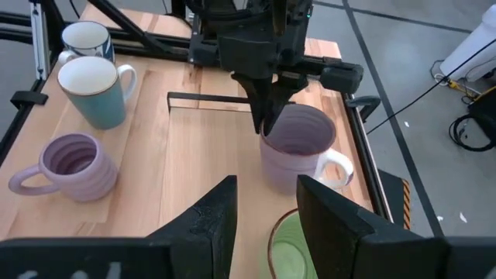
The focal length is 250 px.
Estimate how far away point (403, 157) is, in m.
1.743
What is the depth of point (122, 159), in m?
0.493
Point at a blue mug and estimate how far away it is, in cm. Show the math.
Location: (90, 74)
Edges: (84, 117), (103, 58)
Size in pixels = √((103 − 84)² + (117 − 58)²) = 62 px
Physical size ≈ 11.5 cm
Distance = focal length × physical size / size in pixels = 250 × 11.5 / 62 = 46.4 cm
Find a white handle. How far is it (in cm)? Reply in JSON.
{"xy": [331, 157], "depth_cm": 29.2}
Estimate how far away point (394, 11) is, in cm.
281.6
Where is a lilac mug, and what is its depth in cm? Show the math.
Location: (64, 161)
Edges: (61, 191), (68, 134)
Size in pixels = √((68 − 61)² + (191 − 134)²) = 57 px
Physical size ≈ 8.8 cm
Distance = focal length × physical size / size in pixels = 250 × 8.8 / 57 = 38.6 cm
